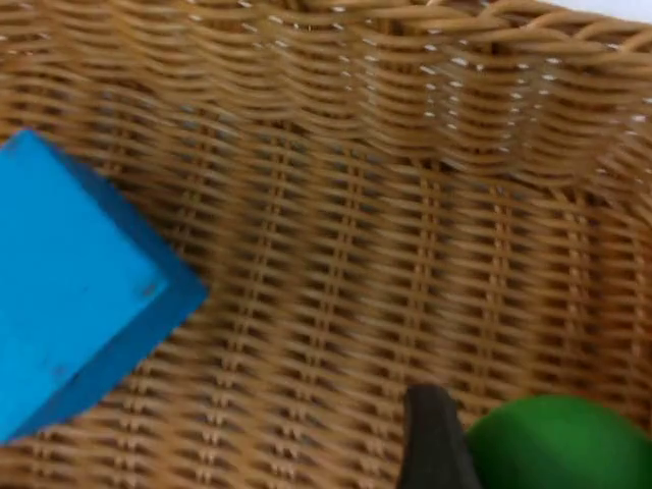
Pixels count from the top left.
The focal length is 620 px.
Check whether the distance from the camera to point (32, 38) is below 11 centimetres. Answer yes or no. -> No.
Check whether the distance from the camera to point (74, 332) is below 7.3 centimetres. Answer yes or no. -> No.
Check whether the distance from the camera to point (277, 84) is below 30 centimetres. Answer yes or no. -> Yes.
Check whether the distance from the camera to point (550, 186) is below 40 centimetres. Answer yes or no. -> Yes.
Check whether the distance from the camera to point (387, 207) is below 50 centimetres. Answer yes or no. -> Yes.
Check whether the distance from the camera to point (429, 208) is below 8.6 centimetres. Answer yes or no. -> No.
